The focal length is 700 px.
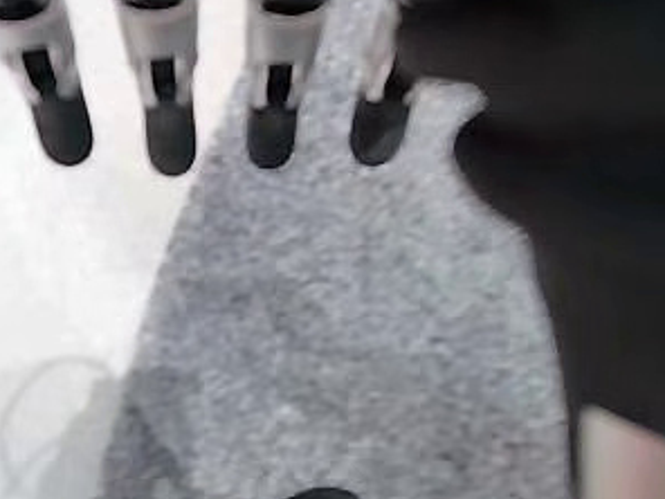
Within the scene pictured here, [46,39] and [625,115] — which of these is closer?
[625,115]

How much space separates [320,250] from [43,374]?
10.55 inches

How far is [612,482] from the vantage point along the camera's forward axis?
6.3 centimetres

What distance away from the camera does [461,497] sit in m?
0.590

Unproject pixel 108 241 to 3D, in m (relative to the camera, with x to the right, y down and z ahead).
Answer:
(-0.202, -0.008, 0.625)

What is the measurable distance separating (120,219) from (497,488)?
1.315 feet

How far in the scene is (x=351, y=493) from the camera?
22.57 inches

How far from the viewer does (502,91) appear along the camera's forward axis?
0.199ft

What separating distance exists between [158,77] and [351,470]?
489mm

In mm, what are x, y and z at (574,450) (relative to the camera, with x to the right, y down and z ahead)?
(23, 20, 71)

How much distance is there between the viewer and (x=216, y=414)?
58.5 centimetres

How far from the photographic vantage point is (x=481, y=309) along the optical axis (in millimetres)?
643

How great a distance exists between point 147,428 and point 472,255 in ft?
1.064

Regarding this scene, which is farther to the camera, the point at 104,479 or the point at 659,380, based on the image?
the point at 104,479

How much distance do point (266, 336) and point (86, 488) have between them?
0.659 ft

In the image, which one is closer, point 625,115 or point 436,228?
point 625,115

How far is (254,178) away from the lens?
2.166 ft

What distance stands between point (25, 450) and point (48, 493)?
41mm

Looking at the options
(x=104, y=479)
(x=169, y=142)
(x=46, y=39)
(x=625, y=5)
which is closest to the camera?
(x=625, y=5)

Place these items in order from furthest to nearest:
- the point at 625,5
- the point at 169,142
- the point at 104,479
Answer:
the point at 104,479, the point at 169,142, the point at 625,5

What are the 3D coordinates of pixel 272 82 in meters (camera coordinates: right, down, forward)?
(-0.013, -0.036, 0.159)

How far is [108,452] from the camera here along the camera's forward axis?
0.563 m

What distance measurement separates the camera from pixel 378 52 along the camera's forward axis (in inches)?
5.73
